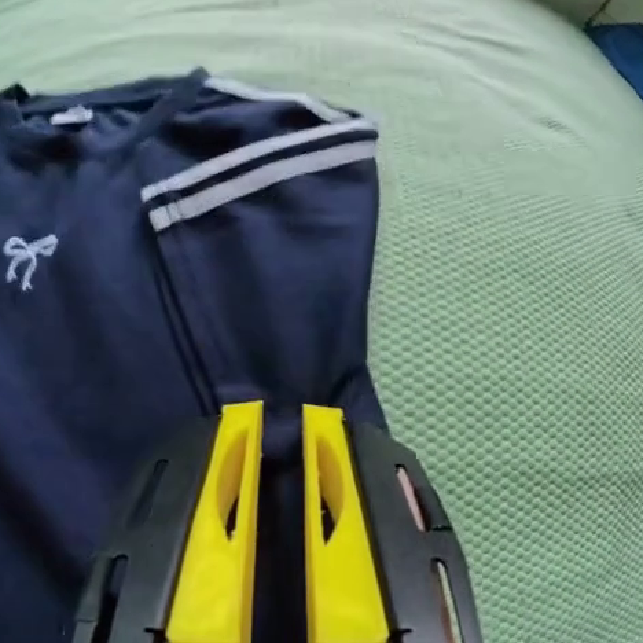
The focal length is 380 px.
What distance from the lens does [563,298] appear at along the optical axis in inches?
11.10

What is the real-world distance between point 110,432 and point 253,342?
90mm

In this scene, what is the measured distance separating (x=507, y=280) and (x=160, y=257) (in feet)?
0.78

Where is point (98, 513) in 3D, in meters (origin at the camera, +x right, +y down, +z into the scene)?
(-0.112, 0.090, 0.154)

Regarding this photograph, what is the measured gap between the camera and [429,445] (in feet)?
0.68

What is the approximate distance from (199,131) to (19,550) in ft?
0.99

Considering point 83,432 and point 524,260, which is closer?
point 83,432

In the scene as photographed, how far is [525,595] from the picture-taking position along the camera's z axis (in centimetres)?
18.0

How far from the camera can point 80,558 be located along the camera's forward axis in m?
0.14

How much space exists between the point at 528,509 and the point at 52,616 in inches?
11.34

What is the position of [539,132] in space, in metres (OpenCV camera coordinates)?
(0.255, -0.236, 0.406)

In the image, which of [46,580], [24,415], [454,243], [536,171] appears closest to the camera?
[46,580]

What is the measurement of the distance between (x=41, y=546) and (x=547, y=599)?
31.0 centimetres

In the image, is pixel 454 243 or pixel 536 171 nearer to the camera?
pixel 454 243

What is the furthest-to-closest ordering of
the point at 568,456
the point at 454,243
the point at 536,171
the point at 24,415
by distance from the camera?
1. the point at 536,171
2. the point at 454,243
3. the point at 568,456
4. the point at 24,415

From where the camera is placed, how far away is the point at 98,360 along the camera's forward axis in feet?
0.63

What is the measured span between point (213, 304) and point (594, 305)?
301mm

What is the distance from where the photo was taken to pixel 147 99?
11.46 inches

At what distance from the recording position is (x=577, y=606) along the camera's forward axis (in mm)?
183

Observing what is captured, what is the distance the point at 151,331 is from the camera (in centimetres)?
20.2

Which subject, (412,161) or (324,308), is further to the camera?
(412,161)

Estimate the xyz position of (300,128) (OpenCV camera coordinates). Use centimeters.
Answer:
(-1.3, -14.6, 27.9)

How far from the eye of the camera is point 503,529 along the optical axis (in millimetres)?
196
